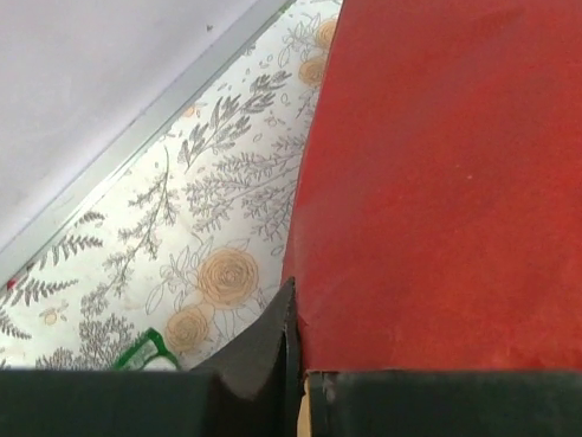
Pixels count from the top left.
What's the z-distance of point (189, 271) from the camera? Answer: 30.2cm
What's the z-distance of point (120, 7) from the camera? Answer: 30.7cm
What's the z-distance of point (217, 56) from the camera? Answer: 38.3cm
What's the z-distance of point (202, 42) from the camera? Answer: 38.7cm
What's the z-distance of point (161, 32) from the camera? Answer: 34.7cm
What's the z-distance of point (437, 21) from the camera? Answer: 18.0cm
